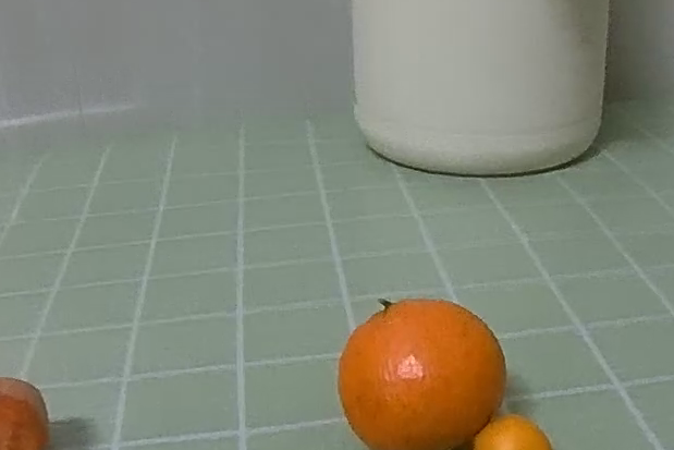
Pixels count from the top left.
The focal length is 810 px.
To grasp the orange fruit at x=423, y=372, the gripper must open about 1.6 inches.
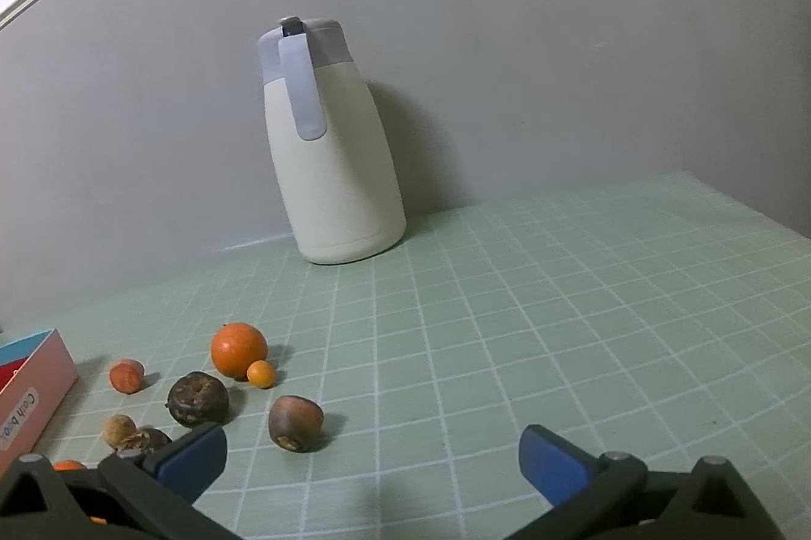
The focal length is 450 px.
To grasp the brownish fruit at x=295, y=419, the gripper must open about 1.2 inches.
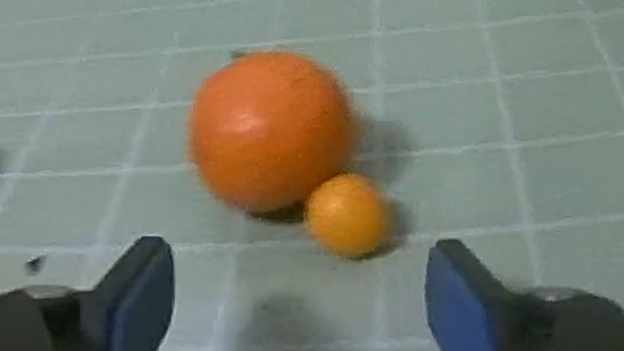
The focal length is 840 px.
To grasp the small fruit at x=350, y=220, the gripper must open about 0.8 inches.
